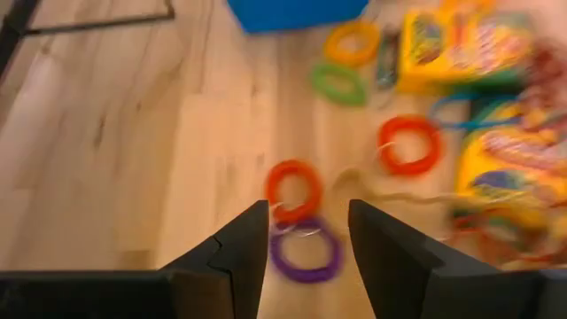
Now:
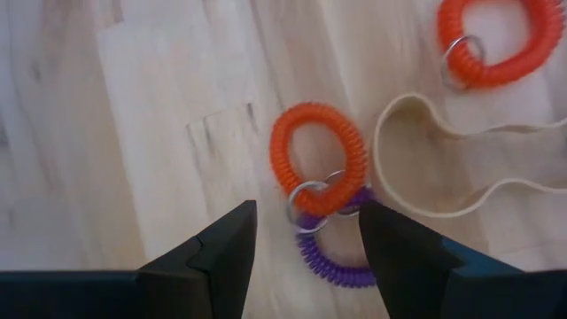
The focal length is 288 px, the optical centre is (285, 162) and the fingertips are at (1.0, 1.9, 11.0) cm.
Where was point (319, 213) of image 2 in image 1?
[288, 224]
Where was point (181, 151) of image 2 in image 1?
[210, 172]
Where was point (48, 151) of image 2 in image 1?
[124, 153]
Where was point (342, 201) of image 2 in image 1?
[303, 217]
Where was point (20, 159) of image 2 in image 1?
[104, 154]
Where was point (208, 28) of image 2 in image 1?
[250, 109]
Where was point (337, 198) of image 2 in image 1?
[300, 215]
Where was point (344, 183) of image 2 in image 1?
[306, 208]
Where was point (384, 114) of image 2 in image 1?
[338, 175]
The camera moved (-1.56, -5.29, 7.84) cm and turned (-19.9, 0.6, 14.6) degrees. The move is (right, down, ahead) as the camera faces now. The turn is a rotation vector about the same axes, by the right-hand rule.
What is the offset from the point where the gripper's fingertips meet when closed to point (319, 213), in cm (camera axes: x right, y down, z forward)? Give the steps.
Same point in image 1: (288, 224)
Lens distortion: small
Without the rotation = (288, 224) rotated by (19.9, -0.6, -14.6) degrees = (288, 122)
Shift in y = 122 − 213 = -91 px
Pixels from centre = 122 − 162 = -40 px
Depth = (focal length × move down − pixels from centre × move ahead) ÷ shift = (288 × (-5.29) − (-40) × 7.84) ÷ (-91) = (-1523.52 − (-313.6)) ÷ (-91) = -1209.92 ÷ (-91) = 13.3 cm
Right of the camera = (x − centre x) × depth ÷ focal length = (319 − 285) × 13.3 ÷ 288 = 1.6 cm
Down from the camera = (y − centre y) × depth ÷ focal length = (213 − 162) × 13.3 ÷ 288 = 2.4 cm
Offset = (right, down, depth) − fingertips = (1.6, 2.4, 13.3) − (1.0, 1.9, 11.0) = (0.6, 0.5, 2.3) cm
Between the fingers? no
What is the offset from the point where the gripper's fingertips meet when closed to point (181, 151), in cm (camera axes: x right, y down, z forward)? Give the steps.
Same point in image 1: (210, 172)
Lens distortion: small
Without the rotation = (210, 172) rotated by (19.9, -0.6, -14.6) degrees = (196, 90)
Shift in y = 90 − 151 = -61 px
Pixels from centre = 90 − 162 = -72 px
Depth = (focal length × move down − pixels from centre × move ahead) ÷ shift = (288 × (-5.29) − (-72) × 7.84) ÷ (-61) = (-1523.52 − (-564.48)) ÷ (-61) = -959.04 ÷ (-61) = 15.7 cm
Right of the camera = (x − centre x) × depth ÷ focal length = (181 − 285) × 15.7 ÷ 288 = -5.7 cm
Down from the camera = (y − centre y) × depth ÷ focal length = (151 − 162) × 15.7 ÷ 288 = -0.6 cm
Offset = (right, down, depth) − fingertips = (-5.7, -0.6, 15.7) − (1.0, 1.9, 11.0) = (-6.7, -2.5, 4.7) cm
Between the fingers? no
